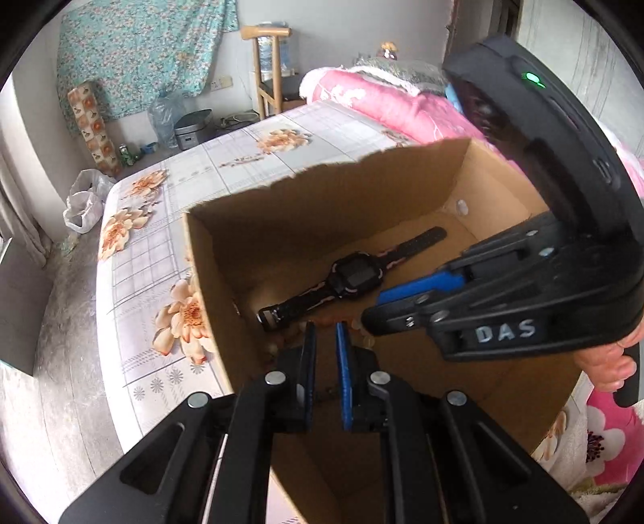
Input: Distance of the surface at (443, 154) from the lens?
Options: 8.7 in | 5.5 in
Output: 8.7 in
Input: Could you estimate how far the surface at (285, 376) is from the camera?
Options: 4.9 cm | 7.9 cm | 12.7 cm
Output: 7.9 cm
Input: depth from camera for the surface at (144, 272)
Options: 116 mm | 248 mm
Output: 248 mm
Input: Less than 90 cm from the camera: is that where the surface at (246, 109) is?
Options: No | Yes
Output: No
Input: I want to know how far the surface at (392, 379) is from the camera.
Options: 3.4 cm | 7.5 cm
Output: 7.5 cm
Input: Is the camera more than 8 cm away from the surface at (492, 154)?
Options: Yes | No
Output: Yes
